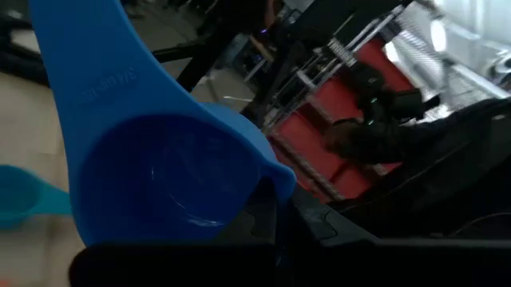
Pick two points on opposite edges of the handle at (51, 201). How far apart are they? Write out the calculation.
True size ≈ 3.5 cm
Edge pixels: (51, 213), (52, 185)
Size in the image = √((52 − 51)² + (213 − 185)²) = 28 px
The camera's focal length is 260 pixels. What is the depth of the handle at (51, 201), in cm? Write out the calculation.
Depth = focal length × true size ÷ size in the image = 260 × 3.5 ÷ 28 = 32.5 cm
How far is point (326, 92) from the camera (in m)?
1.797
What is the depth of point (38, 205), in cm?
29.8
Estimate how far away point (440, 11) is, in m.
2.813
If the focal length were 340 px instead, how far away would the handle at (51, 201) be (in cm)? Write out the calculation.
Depth = focal length × true size ÷ size in the image = 340 × 3.5 ÷ 28 = 42.5 cm
